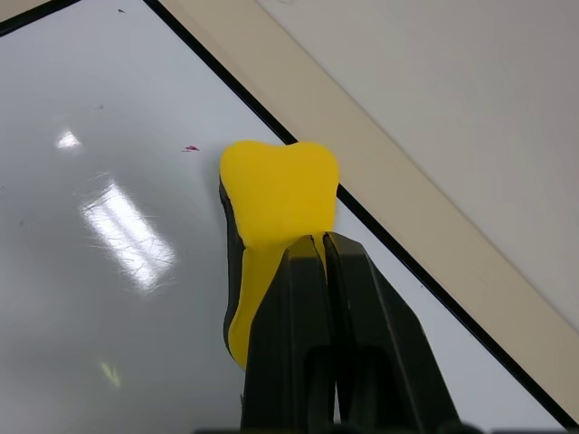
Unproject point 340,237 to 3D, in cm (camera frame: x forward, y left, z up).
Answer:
(9.8, -1.5, -0.6)

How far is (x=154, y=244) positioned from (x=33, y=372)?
52 mm

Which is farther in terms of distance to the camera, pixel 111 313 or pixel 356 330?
pixel 111 313

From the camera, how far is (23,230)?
0.372 feet

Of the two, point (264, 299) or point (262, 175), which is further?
point (262, 175)

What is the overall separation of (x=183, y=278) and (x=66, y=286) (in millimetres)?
36

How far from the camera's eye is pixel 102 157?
122 mm

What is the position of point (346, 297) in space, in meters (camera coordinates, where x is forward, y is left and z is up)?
(0.068, -0.011, -0.015)

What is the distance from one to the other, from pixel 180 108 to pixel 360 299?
0.099 metres

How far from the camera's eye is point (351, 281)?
71mm

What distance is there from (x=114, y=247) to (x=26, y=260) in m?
0.027

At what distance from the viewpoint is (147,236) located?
12.0 centimetres

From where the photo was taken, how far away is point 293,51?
0.542 ft

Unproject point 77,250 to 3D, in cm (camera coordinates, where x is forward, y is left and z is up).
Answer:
(11.5, 6.8, -1.1)

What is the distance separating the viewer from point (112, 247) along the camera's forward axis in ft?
0.384

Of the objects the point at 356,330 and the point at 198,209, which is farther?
the point at 198,209

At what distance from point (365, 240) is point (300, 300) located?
2.79 inches

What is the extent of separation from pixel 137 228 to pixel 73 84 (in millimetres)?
57

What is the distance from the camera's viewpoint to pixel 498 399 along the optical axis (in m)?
0.128

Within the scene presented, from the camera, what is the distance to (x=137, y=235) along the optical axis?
119 millimetres

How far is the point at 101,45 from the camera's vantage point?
129 millimetres
